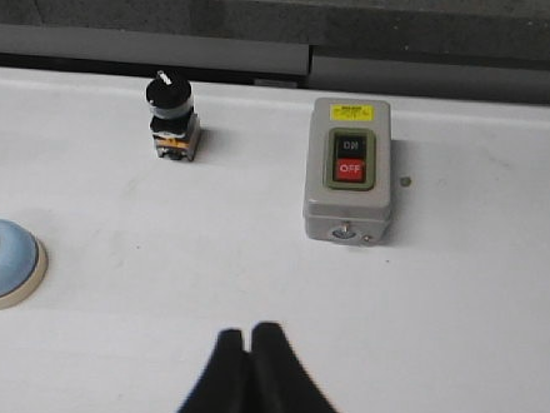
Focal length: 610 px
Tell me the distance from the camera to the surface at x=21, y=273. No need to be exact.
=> Its depth is about 16 inches.
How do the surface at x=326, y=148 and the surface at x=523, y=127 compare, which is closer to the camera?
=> The surface at x=326, y=148 is nearer.
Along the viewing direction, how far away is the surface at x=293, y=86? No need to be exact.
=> Close to 22 inches.
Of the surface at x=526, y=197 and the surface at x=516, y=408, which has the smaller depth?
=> The closer one is the surface at x=516, y=408.
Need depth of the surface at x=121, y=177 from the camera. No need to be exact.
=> Maybe 19 inches.
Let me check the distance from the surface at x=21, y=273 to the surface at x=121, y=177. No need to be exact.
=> It's about 4 inches.
